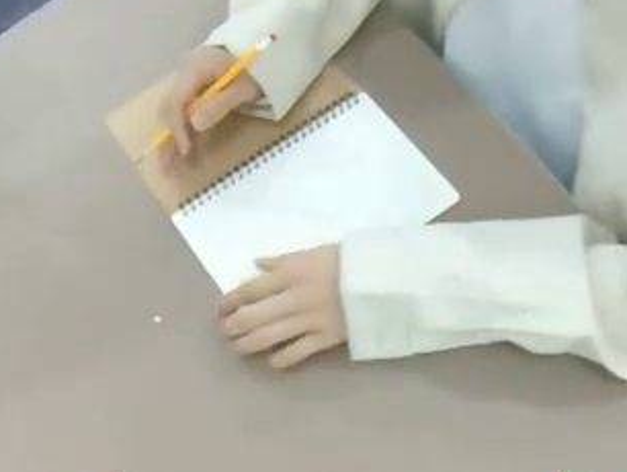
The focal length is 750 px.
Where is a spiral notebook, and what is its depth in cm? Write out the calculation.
Position in the image: (302, 181)
Endpoints: (157, 199), (390, 119)
Size in the image = √((390 - 157)² + (199 - 119)²) = 246 px
Real size ≈ 21.9 cm
Depth = focal length × real size / size in the image = 750 × 21.9 / 246 = 66.8 cm
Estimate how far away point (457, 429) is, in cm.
56.7
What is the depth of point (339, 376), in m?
0.58
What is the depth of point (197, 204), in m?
0.62
